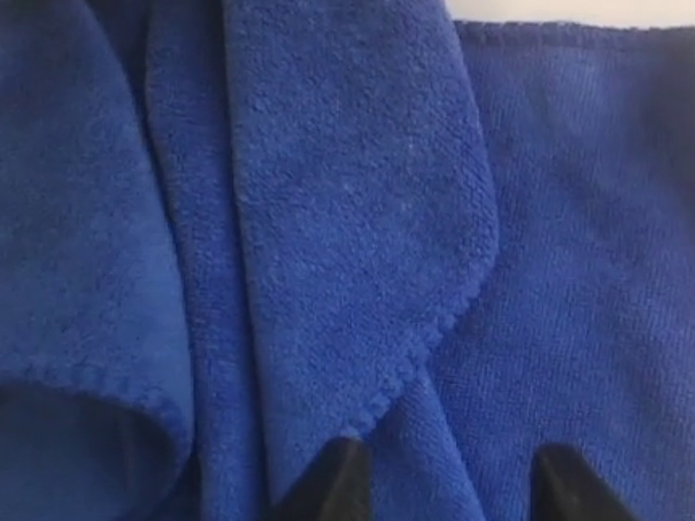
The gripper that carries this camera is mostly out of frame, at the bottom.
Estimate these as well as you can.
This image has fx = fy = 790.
How far does the hand need to go straight ahead to be even with the blue towel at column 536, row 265? Reply in plain English.
=> Moving straight along its axis, the tool tip reaches the level of the blue towel after 7.7 cm.
Should the jaws be shifted right to match up with the blue towel? Write 1 for yes and 0 for no.
=> 1
I'm the arm. In my wrist camera, how far is the blue towel above or below where I'm pointing? Reply in plain English.
=> The end-effector-frame vertical offset from the gripper line to the blue towel comes out to 1.2 cm up.
